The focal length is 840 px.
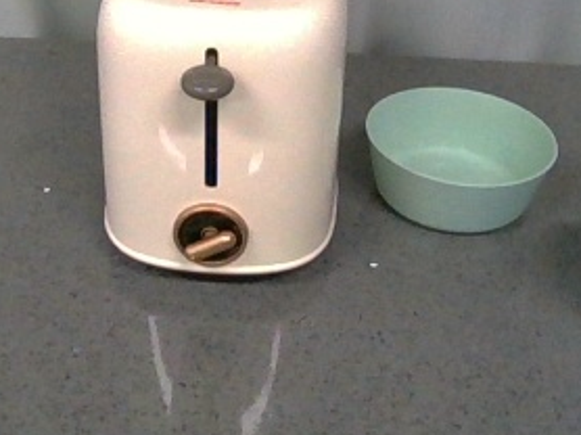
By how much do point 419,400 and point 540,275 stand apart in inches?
5.13

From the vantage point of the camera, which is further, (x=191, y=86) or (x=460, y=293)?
(x=460, y=293)

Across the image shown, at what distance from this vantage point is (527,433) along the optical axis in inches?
15.76

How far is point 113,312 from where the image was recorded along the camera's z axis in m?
0.448

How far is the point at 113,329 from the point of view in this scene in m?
0.437

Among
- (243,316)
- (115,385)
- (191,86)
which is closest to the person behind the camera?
(191,86)

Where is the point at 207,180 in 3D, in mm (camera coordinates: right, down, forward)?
(-42, -19, 418)

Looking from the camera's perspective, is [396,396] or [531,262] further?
[531,262]

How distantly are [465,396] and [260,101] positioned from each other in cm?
17.3

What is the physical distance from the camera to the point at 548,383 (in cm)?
42.8

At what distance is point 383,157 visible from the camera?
0.506m

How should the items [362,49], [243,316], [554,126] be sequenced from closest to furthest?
[243,316]
[554,126]
[362,49]

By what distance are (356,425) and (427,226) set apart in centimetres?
16.6

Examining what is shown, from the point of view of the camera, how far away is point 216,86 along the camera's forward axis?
37.2 cm

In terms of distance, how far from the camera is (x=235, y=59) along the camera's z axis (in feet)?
1.253

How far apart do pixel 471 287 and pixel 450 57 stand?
32.1 cm

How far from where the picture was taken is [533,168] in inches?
21.16

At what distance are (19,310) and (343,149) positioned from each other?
26.2 cm

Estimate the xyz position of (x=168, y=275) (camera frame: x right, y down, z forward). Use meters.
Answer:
(-0.070, 0.032, 0.474)

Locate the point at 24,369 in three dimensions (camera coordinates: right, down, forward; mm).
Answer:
(-132, 75, 410)

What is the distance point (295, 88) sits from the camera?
395mm

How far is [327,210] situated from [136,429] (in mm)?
158

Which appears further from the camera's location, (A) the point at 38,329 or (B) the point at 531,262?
(B) the point at 531,262
